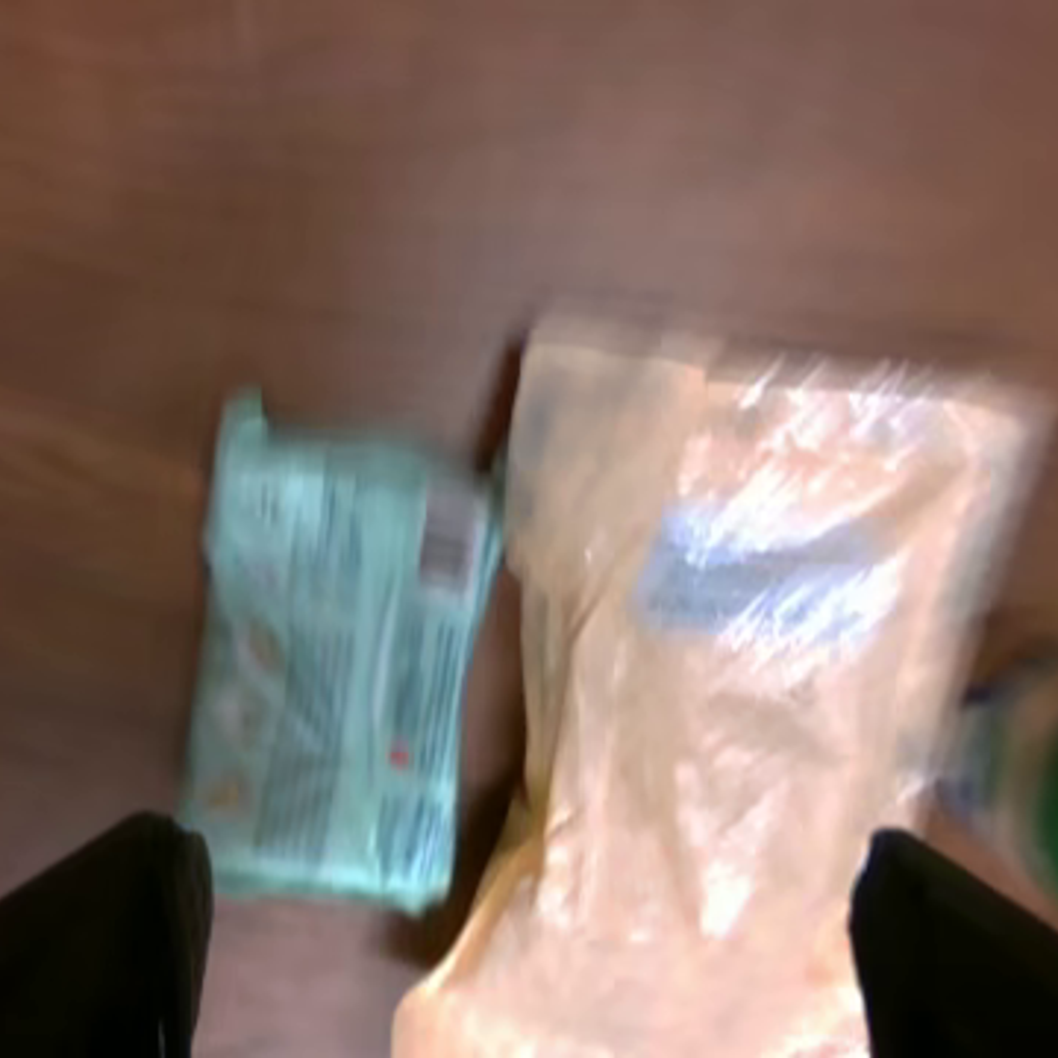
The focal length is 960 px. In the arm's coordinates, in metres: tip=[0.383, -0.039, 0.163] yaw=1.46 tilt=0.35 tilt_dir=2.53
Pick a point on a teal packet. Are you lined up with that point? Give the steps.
Teal packet: pixel (354, 539)
Spot straight below the gripper: (418, 573)
Gap right in the picture ~ -0.016 m
Gap up in the picture ~ 0.009 m
Picture right, in the arm's axes = (cos(yaw), sin(yaw)) = (cos(1.46), sin(1.46)) = (0.111, 0.994)
Picture up, in the arm's axes = (-sin(yaw), cos(yaw)) = (-0.994, 0.111)
Move = gap right * picture right + gap up * picture up = -0.016 * (0.111, 0.994) + 0.009 * (-0.994, 0.111) = (-0.011, -0.015) m
Target = tip + move = (0.383, -0.039) + (-0.011, -0.015) = (0.372, -0.054) m
Distance to move = sqrt((-0.011)**2 + (-0.015)**2) = 0.019 m
Lined up (within 0.02 m)? 0.019 < 0.02, so yes
